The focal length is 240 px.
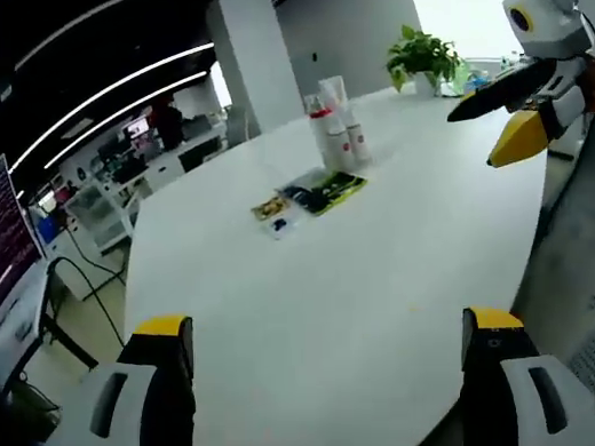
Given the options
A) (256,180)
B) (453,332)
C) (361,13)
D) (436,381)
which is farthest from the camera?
(361,13)

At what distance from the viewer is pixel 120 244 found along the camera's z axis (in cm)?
151.7

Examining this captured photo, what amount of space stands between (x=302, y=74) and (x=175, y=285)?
404.1 centimetres

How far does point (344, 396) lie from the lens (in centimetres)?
15.0

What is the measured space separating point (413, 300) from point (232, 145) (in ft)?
7.178

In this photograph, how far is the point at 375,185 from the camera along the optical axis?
38.7 cm

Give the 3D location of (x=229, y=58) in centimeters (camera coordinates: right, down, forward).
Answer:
(-93.5, -203.5, 248.0)

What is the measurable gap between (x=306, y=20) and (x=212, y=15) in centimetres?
143.5

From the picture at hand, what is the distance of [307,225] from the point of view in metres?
0.360

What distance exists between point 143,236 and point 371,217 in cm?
58.2

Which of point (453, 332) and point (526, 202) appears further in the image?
point (526, 202)

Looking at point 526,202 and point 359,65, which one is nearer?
point 526,202

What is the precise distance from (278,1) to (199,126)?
2.595 m

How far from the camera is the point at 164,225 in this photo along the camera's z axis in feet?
1.886

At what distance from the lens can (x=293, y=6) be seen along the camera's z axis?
8.956 ft

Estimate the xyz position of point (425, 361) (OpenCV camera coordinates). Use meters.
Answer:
(0.094, 0.111, 0.147)

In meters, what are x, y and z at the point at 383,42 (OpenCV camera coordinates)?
(0.950, -2.093, 2.116)

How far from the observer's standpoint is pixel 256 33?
2.334m

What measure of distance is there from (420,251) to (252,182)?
1.496ft

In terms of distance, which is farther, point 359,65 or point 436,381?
point 359,65

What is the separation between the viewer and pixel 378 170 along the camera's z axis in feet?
1.411

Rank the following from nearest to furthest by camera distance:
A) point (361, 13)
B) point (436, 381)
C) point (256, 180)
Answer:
1. point (436, 381)
2. point (256, 180)
3. point (361, 13)

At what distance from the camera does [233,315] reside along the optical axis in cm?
25.9
